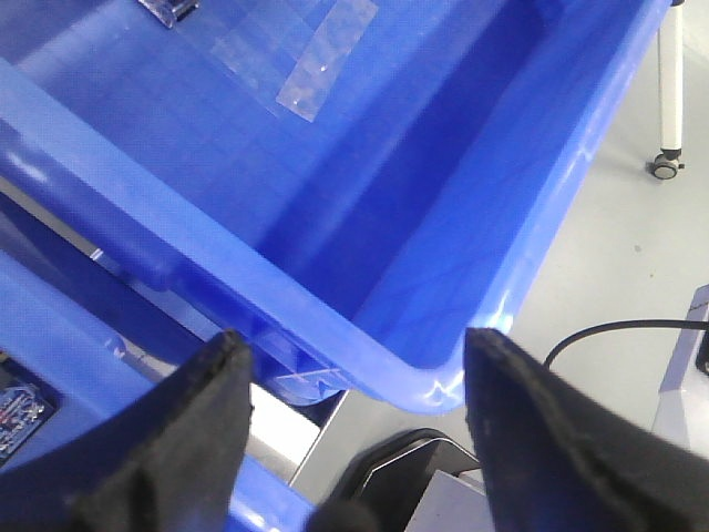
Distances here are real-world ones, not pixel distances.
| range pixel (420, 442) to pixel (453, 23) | 0.80 m |
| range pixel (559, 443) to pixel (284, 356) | 0.19 m |
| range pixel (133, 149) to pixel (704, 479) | 0.33 m |
